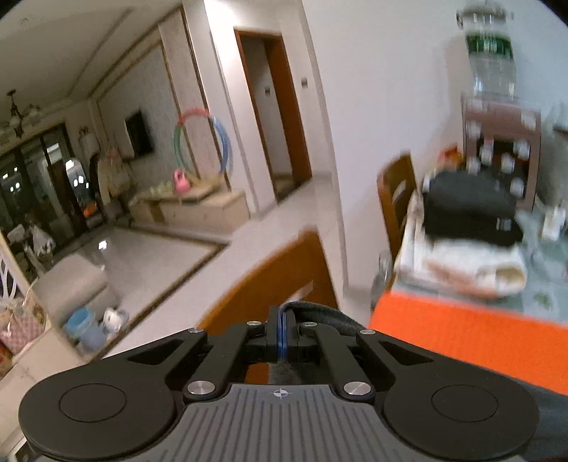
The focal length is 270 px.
- What's the depth to pixel (115, 101) (feet)?
- I'd estimate 10.8 feet.
- What's the distance to the wooden chair located at (284, 280) from the camera position (feet)?
- Approximately 1.6 feet.
- Is pixel (377, 101) or pixel (283, 228) the nearer one?
- Closer: pixel (377, 101)
- Find the depth of pixel (229, 81). [feet]
- 7.3 feet or so.
- Quick one: depth of pixel (280, 89) (feet)?
- I'd say 10.0 feet.
